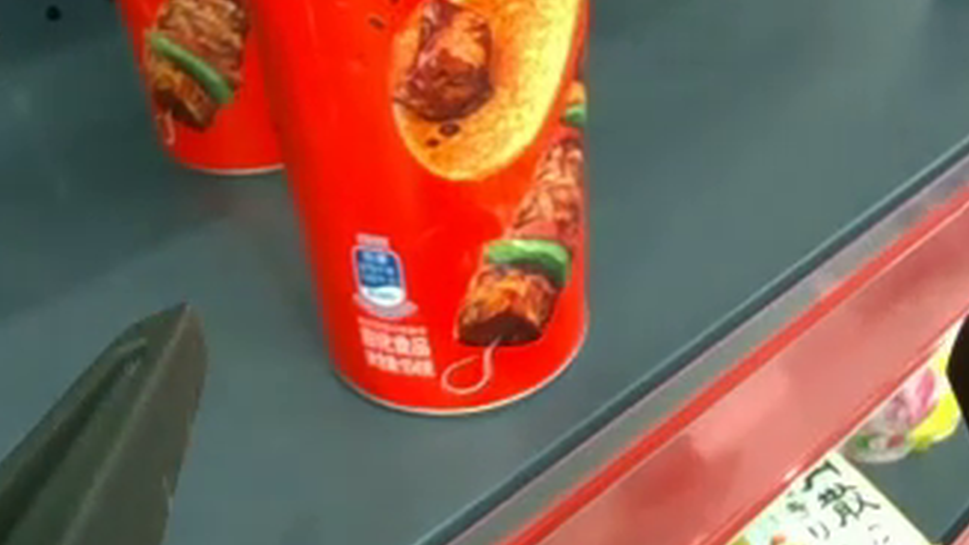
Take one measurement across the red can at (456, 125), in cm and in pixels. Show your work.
True size: about 6.0 cm
Endpoints: (280, 125), (582, 125)
Size in pixels = 582 - 280 = 302 px
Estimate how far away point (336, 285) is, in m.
0.215
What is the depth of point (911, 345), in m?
0.287
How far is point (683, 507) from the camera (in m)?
0.236
